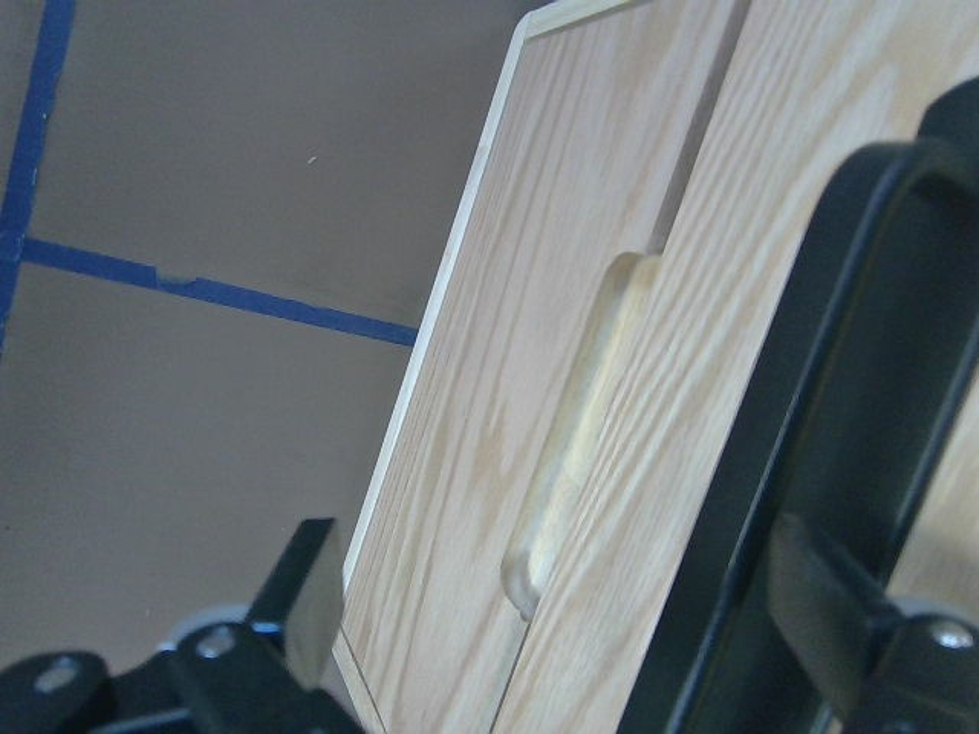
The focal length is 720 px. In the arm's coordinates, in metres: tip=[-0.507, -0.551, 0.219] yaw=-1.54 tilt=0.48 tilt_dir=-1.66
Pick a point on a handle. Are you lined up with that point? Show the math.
Handle: at (826, 430)
Going straight down, the gripper lands at: (330, 343)
Error right in the picture: about 0.036 m
Error up in the picture: about 0.031 m, ignoring height (the point only appears below the landing spot because of the viewpoint)
Picture right, in the arm's axes = (cos(yaw), sin(yaw)) = (cos(-1.54), sin(-1.54)) = (0.031, -1.000)
Picture up, in the arm's axes = (-sin(yaw), cos(yaw)) = (1.000, 0.031)
Move = error right * picture right + error up * picture up = 0.036 * (0.031, -1.000) + 0.031 * (1.000, 0.031) = (0.032, -0.035) m
Target = tip + move = (-0.507, -0.551) + (0.032, -0.035) = (-0.475, -0.586) m
Distance to move = sqrt(0.032^2 + (-0.035)^2) = 0.047 m
Lined up (within 0.02 m)? 0.047 >= 0.02, so no
